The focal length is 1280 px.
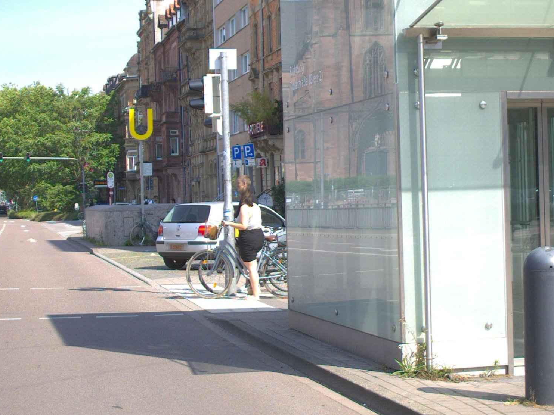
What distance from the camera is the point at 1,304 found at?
702 inches

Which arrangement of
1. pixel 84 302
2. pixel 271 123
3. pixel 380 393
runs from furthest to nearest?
pixel 271 123 > pixel 84 302 > pixel 380 393

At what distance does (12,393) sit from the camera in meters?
9.69

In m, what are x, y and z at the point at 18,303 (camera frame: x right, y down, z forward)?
(-3.61, 1.34, 17.89)

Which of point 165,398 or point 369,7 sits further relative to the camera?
point 369,7

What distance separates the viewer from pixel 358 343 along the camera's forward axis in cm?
1091

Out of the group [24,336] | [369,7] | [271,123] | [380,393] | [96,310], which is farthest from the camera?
[271,123]

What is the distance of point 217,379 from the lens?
33.9ft

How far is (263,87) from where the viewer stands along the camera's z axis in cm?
7469

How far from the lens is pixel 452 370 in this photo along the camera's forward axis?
9.64 metres

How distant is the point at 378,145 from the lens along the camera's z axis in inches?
397

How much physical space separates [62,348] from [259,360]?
2231 millimetres

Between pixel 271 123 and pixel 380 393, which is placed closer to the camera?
pixel 380 393

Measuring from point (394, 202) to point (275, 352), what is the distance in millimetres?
2534

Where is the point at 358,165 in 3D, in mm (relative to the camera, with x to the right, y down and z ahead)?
(683, -352, 10681)

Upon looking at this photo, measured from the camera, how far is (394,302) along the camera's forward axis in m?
9.87

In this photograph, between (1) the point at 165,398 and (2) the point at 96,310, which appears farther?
(2) the point at 96,310

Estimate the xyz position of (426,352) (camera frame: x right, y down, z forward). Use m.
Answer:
(1.11, 1.07, 9.52)

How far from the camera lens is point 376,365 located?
33.7 ft

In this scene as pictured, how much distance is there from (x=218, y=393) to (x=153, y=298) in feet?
30.0

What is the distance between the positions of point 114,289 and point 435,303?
11.8 m

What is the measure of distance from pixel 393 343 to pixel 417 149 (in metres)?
1.56

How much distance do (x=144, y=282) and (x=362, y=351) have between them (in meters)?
12.4
